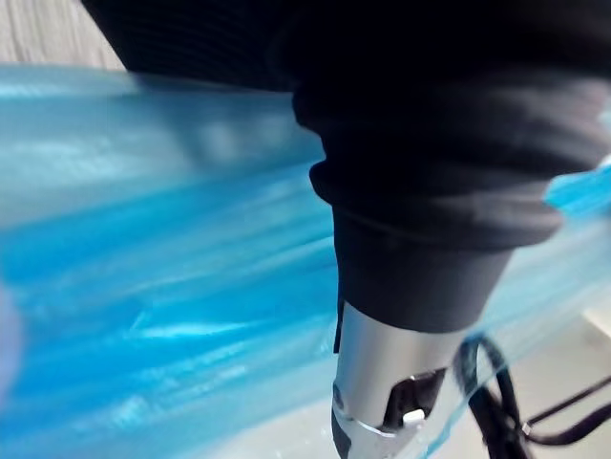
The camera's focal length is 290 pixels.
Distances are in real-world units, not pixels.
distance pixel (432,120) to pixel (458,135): 1.0 cm.
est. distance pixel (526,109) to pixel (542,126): 1.5 cm.
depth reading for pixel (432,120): 9.4 cm.
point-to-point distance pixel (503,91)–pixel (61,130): 21.5 cm.
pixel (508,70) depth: 8.0 cm.
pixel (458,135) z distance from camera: 9.5 cm.
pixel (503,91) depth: 8.4 cm.
